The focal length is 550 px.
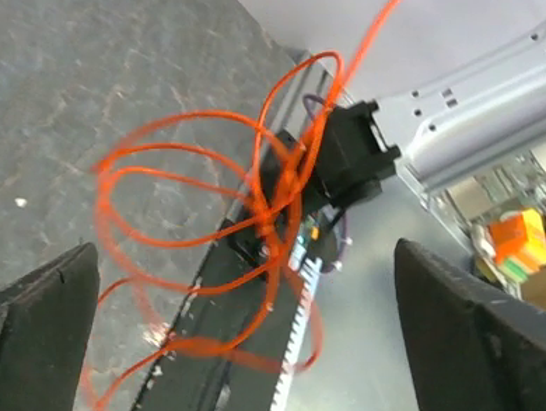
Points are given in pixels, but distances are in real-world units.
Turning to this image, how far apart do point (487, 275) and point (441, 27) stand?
40.8cm

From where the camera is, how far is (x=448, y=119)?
0.50m

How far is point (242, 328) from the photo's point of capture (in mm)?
491

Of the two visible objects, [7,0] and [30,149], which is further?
[7,0]

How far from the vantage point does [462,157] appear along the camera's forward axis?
85.5cm

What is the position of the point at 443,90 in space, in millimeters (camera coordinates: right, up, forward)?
(153, 104, 495)

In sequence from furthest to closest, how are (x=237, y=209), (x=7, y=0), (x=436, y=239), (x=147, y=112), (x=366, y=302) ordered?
(x=436, y=239) > (x=366, y=302) > (x=237, y=209) > (x=147, y=112) > (x=7, y=0)

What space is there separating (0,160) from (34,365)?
330 mm

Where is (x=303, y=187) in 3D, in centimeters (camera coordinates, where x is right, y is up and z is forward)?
(3.0, 1.9, 55.3)

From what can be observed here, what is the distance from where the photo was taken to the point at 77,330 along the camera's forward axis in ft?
0.43

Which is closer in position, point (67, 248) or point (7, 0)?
point (67, 248)

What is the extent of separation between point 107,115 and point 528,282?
2.57 metres

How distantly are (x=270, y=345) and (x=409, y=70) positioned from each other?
1.594 feet

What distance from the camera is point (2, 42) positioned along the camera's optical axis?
431 millimetres

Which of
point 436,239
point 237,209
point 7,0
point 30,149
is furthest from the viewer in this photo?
point 436,239

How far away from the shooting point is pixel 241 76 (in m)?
0.66

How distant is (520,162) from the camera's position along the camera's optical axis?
2.874 ft

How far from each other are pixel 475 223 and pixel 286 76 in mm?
448

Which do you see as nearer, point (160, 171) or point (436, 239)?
point (160, 171)

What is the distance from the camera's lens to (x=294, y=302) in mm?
556

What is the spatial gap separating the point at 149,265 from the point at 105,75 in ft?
0.61

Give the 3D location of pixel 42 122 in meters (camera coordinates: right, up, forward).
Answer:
(-0.184, 0.066, 0.429)

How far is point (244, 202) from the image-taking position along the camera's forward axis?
0.56 m
